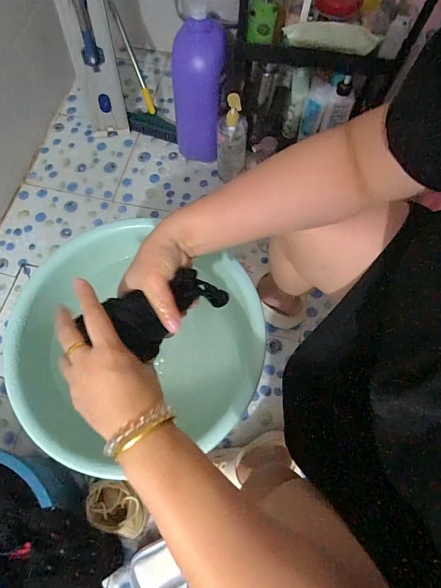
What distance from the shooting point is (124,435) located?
0.24 m

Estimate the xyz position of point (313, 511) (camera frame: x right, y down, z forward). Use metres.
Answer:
(0.080, 0.193, 0.299)

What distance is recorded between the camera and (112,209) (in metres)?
0.93

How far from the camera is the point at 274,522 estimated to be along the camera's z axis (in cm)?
24.6

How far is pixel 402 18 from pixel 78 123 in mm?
867

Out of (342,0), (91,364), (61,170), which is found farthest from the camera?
(61,170)

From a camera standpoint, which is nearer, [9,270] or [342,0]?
[342,0]

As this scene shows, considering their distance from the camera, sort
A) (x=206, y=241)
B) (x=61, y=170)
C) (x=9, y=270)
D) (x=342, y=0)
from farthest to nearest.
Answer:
1. (x=61, y=170)
2. (x=9, y=270)
3. (x=342, y=0)
4. (x=206, y=241)

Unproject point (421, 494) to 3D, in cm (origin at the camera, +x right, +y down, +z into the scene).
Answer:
(17.4, 17.6, 30.4)

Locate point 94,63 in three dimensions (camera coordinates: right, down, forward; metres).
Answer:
(-0.346, -0.624, 0.837)

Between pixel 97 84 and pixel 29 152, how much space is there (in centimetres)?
29.9

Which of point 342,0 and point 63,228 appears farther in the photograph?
point 63,228

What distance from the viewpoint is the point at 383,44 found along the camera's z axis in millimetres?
646

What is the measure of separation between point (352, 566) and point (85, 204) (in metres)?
0.96

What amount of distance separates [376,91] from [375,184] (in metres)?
0.74

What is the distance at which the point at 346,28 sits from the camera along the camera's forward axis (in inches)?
25.57

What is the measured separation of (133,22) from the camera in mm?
1035

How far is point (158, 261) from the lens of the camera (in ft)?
0.98

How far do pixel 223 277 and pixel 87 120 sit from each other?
0.82 metres

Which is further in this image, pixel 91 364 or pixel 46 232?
pixel 46 232

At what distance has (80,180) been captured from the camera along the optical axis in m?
0.95

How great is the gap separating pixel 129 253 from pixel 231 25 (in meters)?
0.69

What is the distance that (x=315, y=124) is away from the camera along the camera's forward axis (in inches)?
36.81
